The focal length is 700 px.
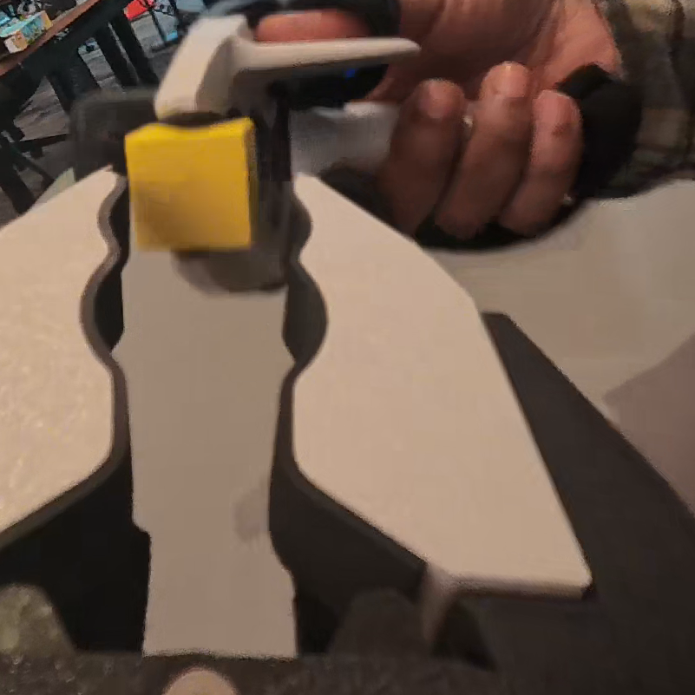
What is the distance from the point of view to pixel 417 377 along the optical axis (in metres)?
0.088

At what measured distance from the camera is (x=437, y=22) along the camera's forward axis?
8.50 inches

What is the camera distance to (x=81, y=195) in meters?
0.106

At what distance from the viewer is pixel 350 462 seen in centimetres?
7.7

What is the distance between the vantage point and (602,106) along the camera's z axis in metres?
0.215

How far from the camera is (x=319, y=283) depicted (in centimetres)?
9.9

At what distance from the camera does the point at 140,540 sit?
37.5 centimetres

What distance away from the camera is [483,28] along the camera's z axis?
21.8 centimetres

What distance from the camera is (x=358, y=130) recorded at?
0.691ft
